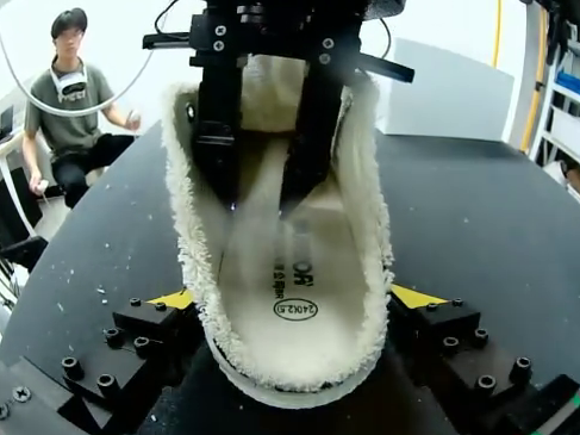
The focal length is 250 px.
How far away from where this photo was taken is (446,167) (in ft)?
0.824

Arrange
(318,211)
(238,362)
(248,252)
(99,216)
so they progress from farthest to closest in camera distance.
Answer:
(99,216), (318,211), (248,252), (238,362)

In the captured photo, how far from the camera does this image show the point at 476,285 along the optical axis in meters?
0.124

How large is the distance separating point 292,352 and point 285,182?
0.088 metres

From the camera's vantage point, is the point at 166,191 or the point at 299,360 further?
the point at 166,191

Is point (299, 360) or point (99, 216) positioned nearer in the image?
point (299, 360)

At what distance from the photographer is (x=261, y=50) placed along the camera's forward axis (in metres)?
0.090

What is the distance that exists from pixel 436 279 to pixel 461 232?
60 mm

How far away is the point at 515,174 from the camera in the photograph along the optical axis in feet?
0.804

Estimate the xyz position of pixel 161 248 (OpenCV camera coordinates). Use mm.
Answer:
(-88, 22, 156)

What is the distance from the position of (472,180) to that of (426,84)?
0.157 meters

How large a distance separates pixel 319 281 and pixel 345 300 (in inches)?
0.61

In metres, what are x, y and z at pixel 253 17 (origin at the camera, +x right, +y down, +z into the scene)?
(-0.016, -0.081, 0.078)

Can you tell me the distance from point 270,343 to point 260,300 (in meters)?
0.023

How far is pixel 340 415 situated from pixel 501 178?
0.323 m

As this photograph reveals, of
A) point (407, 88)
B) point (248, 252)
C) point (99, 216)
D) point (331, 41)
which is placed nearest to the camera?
point (331, 41)

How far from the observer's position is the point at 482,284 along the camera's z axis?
0.407 feet

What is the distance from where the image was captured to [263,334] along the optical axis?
0.081 m

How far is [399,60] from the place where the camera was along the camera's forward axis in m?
0.258

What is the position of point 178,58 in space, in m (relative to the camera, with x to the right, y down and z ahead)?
(-0.678, -0.922, 1.168)

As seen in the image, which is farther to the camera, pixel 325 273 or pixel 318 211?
pixel 318 211

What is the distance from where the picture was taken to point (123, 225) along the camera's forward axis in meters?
0.174

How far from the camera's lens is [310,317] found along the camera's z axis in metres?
0.092
